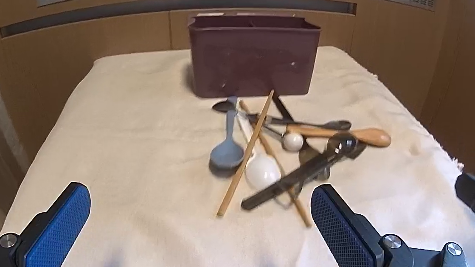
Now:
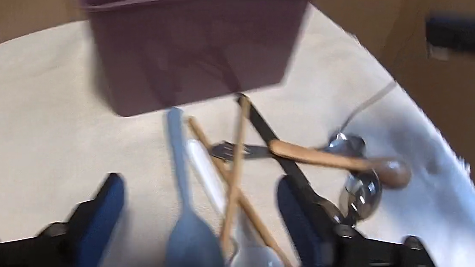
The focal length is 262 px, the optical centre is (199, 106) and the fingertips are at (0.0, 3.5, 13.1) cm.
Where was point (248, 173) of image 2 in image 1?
[269, 128]
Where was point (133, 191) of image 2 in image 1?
[200, 128]
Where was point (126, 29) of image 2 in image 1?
[209, 42]
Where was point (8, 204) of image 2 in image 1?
[117, 128]
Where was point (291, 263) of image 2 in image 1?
[285, 171]
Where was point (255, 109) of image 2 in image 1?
[280, 101]
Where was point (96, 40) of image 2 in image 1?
[191, 51]
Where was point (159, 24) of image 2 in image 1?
[229, 43]
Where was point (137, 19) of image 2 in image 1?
[215, 37]
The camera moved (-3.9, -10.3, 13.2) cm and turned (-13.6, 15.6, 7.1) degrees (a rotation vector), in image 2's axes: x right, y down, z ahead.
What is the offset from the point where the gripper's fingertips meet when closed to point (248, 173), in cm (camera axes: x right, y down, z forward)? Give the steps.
In image 1: (269, 128)
Lens distortion: small
With the camera's turn undone = (269, 128) rotated by (13.6, -15.6, -7.1) degrees = (195, 61)
Disparity in y = 61 - 173 = -112 px
Pixels from centre = 61 - 106 = -45 px
Depth = (focal length * move down - pixels from centre * move ahead) / disparity = (262 * (-10.3) - (-45) * 13.2) / (-112) = (-2698.6 - (-594)) / (-112) = -2104.6 / (-112) = 18.8 cm
Right of the camera: about 3.7 cm
Down from the camera: about 4.9 cm
Offset = (right, down, depth) - fingertips = (3.7, 4.9, 18.8) - (0.0, 3.5, 13.1) = (3.7, 1.4, 5.7) cm
Would closing now pinch that exact spot? no
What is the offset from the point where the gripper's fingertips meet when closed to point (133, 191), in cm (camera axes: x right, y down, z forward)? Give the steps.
In image 1: (200, 128)
Lens distortion: small
With the camera's turn undone = (200, 128) rotated by (13.6, -15.6, -7.1) degrees = (125, 69)
Disparity in y = 69 - 191 = -122 px
Pixels from centre = 69 - 106 = -37 px
Depth = (focal length * move down - pixels from centre * move ahead) / disparity = (262 * (-10.3) - (-37) * 13.2) / (-122) = (-2698.6 - (-488.4)) / (-122) = -2210.2 / (-122) = 18.1 cm
Right of the camera: about -4.9 cm
Down from the camera: about 6.2 cm
Offset = (right, down, depth) - fingertips = (-4.9, 6.2, 18.1) - (0.0, 3.5, 13.1) = (-4.9, 2.7, 5.0) cm
Would closing now pinch that exact spot? no
